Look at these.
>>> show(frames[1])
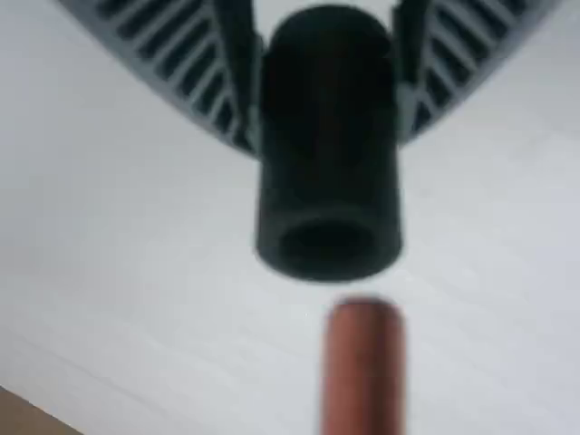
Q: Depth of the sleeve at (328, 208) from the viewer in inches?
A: Approximately 3.1 inches.
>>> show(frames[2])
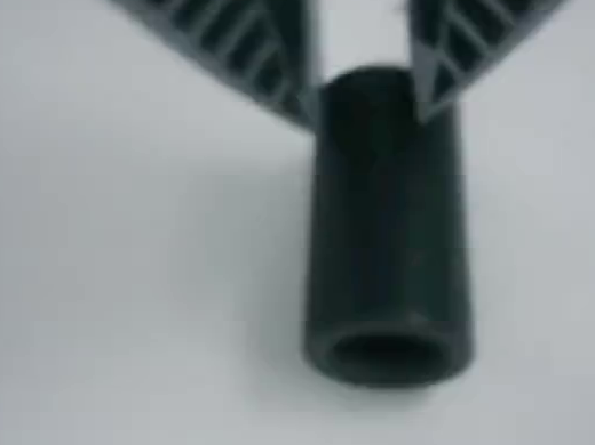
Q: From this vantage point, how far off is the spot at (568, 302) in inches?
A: Approximately 7.8 inches.
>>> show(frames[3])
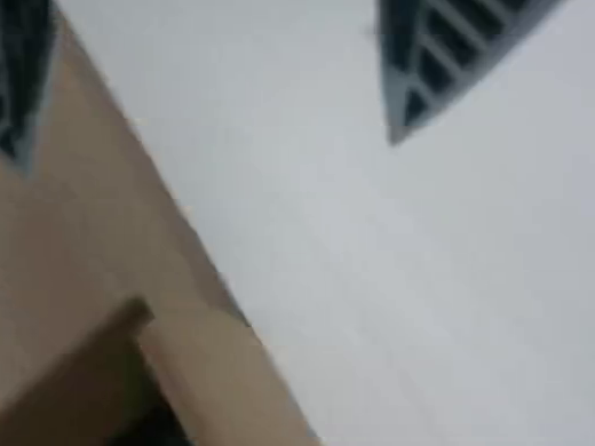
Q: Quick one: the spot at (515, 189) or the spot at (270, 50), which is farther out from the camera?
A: The spot at (515, 189).
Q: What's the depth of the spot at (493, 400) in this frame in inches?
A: Approximately 12.3 inches.
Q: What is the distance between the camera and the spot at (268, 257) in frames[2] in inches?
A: Approximately 8.0 inches.
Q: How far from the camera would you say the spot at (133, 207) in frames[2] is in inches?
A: Approximately 7.9 inches.
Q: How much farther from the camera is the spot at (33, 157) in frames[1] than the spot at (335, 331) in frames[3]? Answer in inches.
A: 3.9 inches.
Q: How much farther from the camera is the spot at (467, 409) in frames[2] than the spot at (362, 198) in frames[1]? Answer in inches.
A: 4.7 inches.
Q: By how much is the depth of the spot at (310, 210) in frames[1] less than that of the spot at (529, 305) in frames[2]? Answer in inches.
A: 4.7 inches.
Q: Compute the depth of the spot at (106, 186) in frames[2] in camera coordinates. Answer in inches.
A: Approximately 7.9 inches.
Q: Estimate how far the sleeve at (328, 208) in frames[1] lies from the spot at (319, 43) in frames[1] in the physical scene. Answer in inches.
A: Approximately 1.5 inches.
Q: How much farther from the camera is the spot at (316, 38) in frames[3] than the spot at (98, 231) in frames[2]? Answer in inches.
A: 2.7 inches.
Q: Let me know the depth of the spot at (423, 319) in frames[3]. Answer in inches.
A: Approximately 11.7 inches.
